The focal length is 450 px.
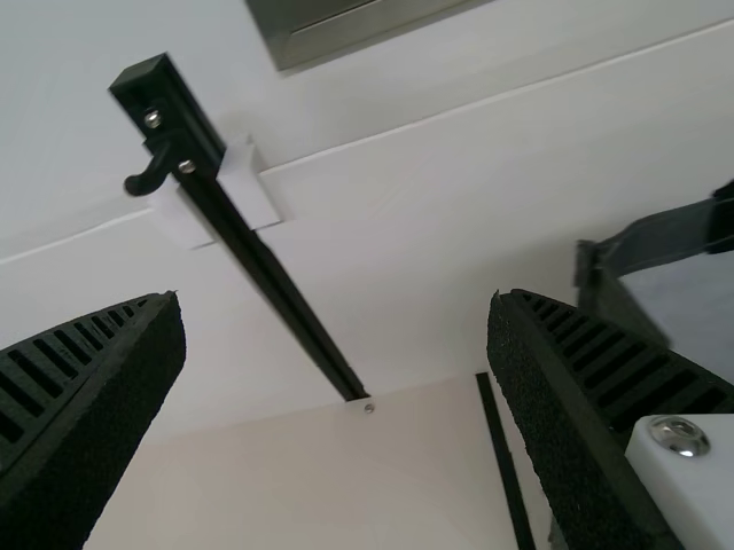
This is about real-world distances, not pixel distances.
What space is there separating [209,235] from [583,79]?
0.338 m

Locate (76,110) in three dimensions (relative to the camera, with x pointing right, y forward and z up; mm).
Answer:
(-329, 503, 185)

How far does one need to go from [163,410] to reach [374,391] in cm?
32.1

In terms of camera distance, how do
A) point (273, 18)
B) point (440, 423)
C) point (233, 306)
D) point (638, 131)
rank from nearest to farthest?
1. point (638, 131)
2. point (273, 18)
3. point (233, 306)
4. point (440, 423)

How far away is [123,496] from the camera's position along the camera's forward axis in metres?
0.696

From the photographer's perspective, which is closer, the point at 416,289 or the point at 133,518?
the point at 416,289

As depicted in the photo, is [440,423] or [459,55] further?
[440,423]

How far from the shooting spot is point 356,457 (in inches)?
24.28

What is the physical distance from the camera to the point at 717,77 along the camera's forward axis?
340 millimetres

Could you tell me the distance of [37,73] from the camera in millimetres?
476

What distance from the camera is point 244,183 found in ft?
1.245

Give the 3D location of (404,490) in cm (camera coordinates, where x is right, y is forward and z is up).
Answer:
(4.6, 56.7, -27.4)

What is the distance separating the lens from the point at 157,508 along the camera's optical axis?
2.177ft

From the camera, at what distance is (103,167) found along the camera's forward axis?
0.548m

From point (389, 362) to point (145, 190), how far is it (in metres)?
0.392

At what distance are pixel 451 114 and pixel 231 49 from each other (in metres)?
0.251

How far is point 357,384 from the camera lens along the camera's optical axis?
2.105 ft

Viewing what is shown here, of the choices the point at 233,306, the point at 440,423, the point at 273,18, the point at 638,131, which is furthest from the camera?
the point at 440,423

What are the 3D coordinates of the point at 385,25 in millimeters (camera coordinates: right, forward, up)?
(18, 441, 245)

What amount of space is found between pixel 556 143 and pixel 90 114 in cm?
49.5

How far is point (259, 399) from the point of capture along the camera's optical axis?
0.664m

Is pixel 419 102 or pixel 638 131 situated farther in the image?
pixel 419 102

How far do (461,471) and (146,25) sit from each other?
0.608 meters
